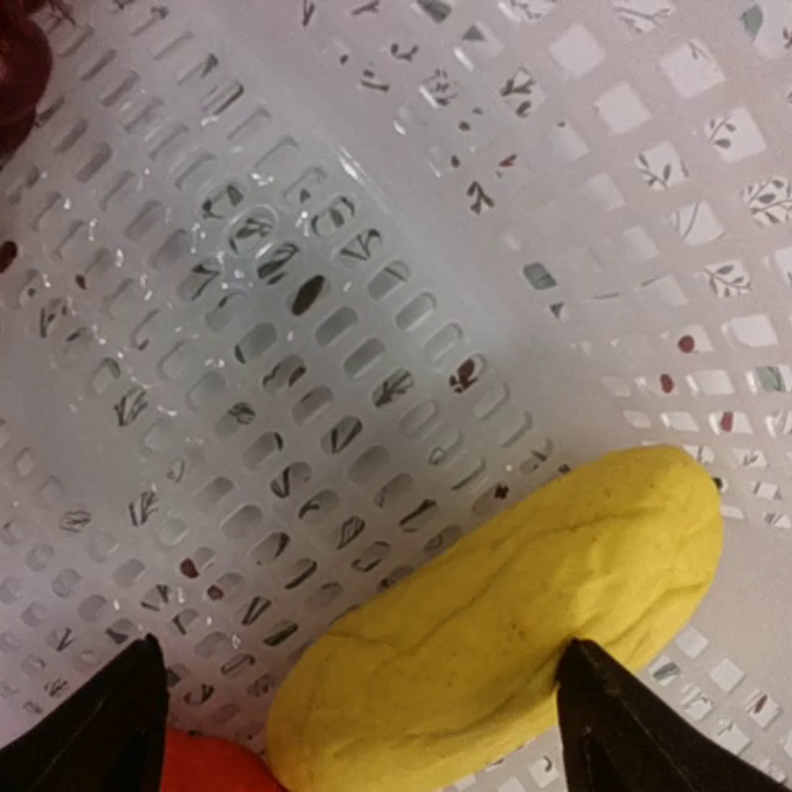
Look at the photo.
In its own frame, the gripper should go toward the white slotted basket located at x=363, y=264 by 0 inches to the right and 2 inches up.
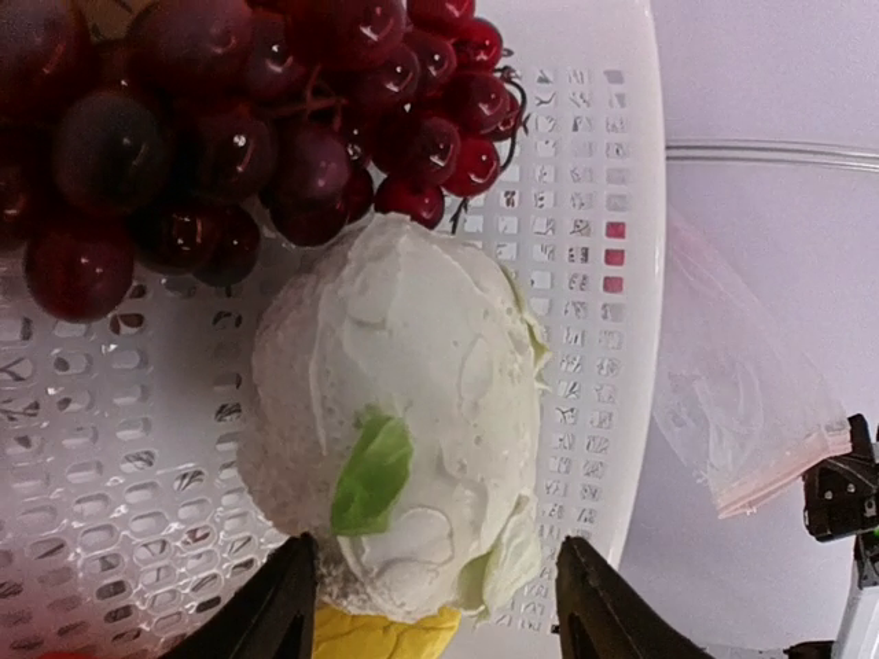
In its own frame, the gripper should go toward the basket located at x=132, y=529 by 3 inches to the left and 0 inches down.
